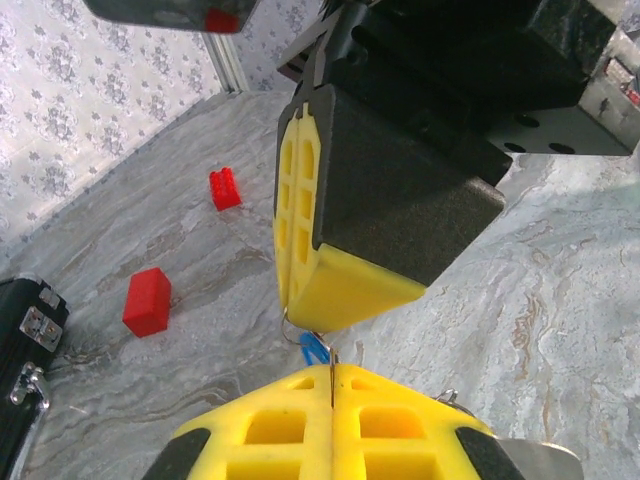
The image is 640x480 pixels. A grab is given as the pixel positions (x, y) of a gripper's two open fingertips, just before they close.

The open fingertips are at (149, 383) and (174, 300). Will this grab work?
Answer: No

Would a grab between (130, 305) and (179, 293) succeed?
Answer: Yes

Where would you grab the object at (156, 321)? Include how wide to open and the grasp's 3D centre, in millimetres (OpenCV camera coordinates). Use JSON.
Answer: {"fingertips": [[163, 338], [167, 271]], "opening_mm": 88, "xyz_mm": [-157, 61, 386]}

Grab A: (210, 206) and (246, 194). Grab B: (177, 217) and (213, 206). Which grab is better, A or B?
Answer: A

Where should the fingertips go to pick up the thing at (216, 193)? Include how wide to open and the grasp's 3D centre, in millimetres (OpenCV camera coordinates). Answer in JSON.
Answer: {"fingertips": [[207, 198], [245, 184]], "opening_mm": 52, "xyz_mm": [-128, -64, 513]}

